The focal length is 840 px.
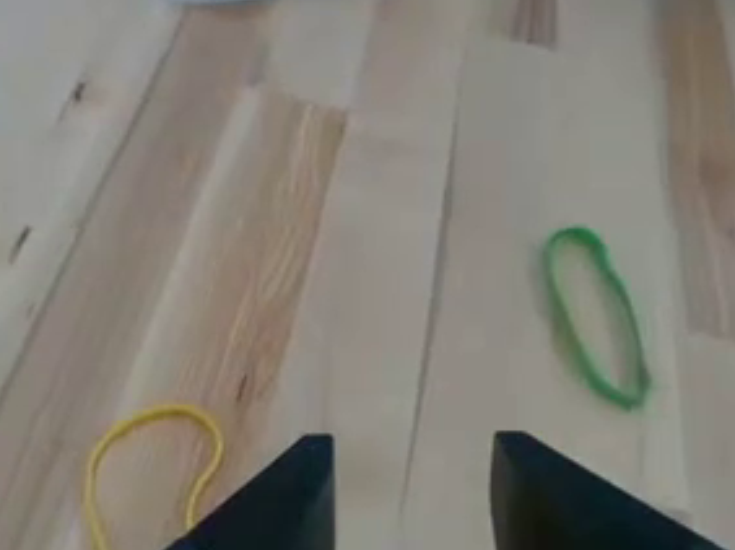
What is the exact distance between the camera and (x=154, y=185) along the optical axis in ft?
0.99

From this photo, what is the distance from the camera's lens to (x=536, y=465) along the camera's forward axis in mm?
93

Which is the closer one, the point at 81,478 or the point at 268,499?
the point at 268,499

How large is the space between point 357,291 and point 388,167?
65mm

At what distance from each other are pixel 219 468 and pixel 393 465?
5.2 centimetres

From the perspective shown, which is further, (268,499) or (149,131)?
(149,131)

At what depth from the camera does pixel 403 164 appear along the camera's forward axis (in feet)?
1.10

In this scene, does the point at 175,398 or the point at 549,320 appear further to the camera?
the point at 549,320

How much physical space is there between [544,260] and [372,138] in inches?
3.29

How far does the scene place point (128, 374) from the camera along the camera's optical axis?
0.25 meters

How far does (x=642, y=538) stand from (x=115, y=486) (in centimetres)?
18.4

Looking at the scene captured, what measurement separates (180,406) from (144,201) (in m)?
0.08

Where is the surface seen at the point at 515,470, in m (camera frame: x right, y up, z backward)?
(0.016, -0.022, -0.093)

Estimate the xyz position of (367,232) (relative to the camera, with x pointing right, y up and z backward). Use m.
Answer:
(0.000, 0.015, -0.307)

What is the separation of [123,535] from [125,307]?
0.251 ft

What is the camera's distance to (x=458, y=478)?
0.825ft

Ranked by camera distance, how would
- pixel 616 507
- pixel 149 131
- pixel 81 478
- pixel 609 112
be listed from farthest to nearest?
pixel 609 112 > pixel 149 131 > pixel 81 478 > pixel 616 507

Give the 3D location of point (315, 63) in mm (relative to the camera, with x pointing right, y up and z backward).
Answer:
(-22, 89, -362)

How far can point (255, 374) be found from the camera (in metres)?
0.26

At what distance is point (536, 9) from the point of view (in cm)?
42.3

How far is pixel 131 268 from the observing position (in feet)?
0.91

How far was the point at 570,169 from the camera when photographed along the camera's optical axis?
35.1cm

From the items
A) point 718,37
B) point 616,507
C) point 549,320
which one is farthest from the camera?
point 718,37
